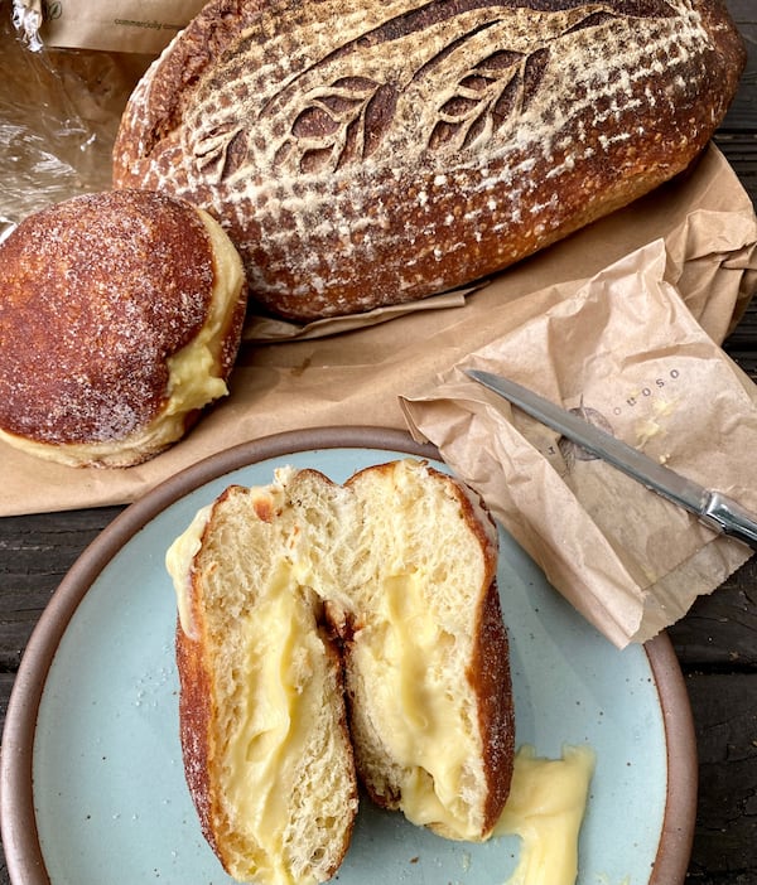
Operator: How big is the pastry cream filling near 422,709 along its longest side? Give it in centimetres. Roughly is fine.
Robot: About 7 cm
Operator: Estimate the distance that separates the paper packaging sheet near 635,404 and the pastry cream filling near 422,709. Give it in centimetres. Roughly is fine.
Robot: About 12 cm
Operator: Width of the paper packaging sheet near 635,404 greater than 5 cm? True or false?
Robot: True
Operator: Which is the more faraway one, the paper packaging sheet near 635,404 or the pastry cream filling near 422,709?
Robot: The paper packaging sheet
